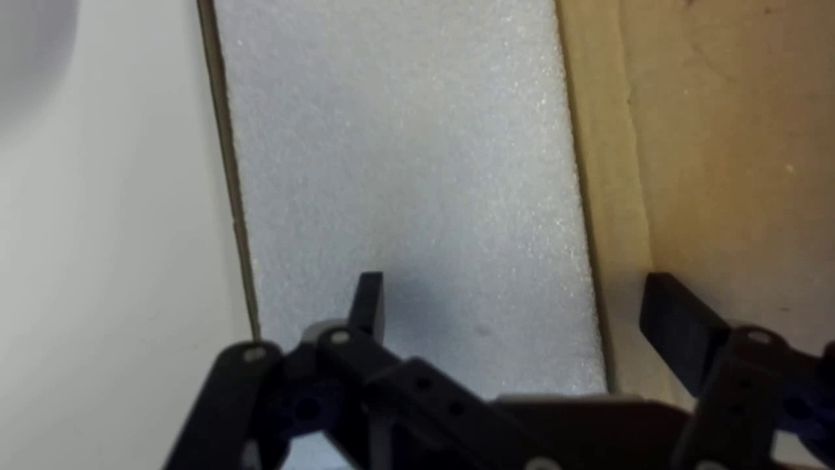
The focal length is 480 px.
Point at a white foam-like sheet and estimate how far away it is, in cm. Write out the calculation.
Position in the image: (411, 164)
Opposite edges: (245, 218), (576, 173)
Apparent span = sqrt((576 - 245)**2 + (218 - 173)**2) = 334 px
Real span ~ 11.9 cm
Depth = focal length * real span / apparent span = 480 * 11.9 / 334 = 17.1 cm
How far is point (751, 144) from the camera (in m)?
0.153
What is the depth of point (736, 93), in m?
0.152
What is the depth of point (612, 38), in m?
0.159
